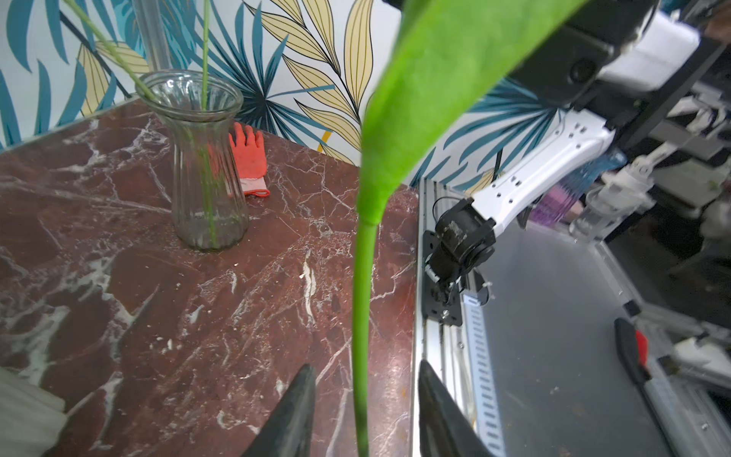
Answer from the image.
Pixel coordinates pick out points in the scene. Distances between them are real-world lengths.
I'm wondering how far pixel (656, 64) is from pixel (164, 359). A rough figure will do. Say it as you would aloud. sixty-four centimetres
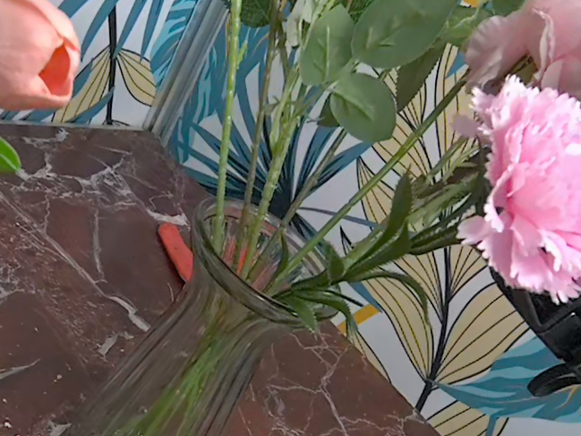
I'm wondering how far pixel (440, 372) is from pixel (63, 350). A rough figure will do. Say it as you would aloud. fifty-two centimetres
